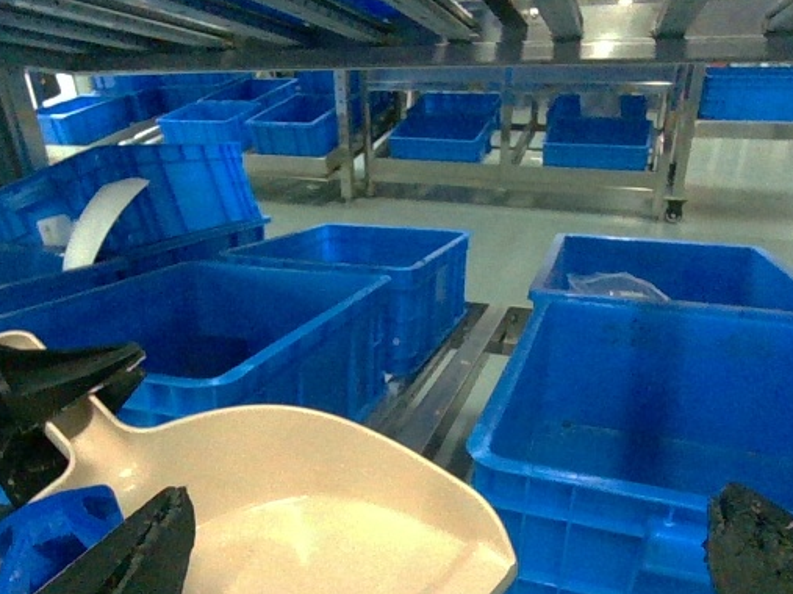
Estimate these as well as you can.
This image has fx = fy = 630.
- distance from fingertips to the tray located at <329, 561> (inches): 9
